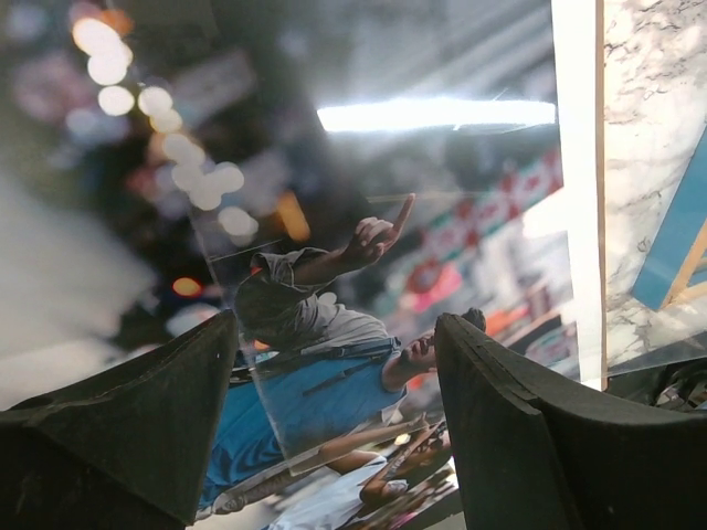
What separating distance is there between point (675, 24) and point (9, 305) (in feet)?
0.85

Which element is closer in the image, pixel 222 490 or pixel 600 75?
pixel 600 75

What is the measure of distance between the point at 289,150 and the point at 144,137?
0.136 ft

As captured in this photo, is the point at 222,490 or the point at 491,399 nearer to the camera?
the point at 491,399

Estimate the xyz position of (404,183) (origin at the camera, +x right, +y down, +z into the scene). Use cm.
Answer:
(1.8, -3.2, 15.9)

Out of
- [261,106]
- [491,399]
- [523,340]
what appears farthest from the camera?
[523,340]

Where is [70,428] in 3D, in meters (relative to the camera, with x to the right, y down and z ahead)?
(-0.042, 0.023, 0.063)

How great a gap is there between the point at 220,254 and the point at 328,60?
71mm

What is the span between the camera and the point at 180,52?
110 mm

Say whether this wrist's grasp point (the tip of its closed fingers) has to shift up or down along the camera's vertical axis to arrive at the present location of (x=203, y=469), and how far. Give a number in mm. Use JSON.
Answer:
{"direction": "down", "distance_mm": 37}

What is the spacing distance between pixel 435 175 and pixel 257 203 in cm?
6.7

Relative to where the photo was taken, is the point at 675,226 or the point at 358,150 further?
the point at 675,226

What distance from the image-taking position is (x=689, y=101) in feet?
0.65

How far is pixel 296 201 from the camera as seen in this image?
5.78 inches

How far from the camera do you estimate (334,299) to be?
0.18m

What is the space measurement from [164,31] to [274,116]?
0.04 m

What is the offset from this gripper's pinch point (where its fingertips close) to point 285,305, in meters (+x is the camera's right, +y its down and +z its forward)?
(-0.022, -0.005, 0.022)

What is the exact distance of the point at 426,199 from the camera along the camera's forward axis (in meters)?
0.17

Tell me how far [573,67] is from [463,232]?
73 mm

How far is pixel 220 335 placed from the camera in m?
0.13

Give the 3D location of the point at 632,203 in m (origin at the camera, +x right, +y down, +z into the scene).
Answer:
(0.146, -0.035, 0.227)

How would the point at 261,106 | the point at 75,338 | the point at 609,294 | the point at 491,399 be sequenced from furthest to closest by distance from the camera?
the point at 609,294
the point at 75,338
the point at 261,106
the point at 491,399

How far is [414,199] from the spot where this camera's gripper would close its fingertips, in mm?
56

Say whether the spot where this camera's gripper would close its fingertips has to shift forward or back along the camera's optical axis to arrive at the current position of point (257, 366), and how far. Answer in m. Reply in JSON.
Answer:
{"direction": "forward", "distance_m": 0.035}

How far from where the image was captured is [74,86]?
0.11 m

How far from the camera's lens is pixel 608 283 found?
265 mm

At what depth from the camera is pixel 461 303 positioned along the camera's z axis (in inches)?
8.32
